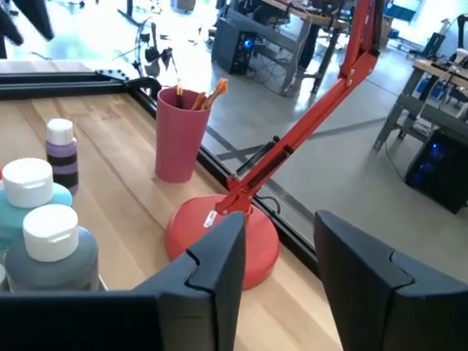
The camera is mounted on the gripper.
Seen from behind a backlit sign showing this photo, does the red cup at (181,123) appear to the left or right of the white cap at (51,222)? left
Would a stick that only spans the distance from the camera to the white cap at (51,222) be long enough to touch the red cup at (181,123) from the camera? no
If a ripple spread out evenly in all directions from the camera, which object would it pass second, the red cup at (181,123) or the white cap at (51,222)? the red cup
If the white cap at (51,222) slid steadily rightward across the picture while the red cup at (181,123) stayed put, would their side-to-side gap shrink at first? yes
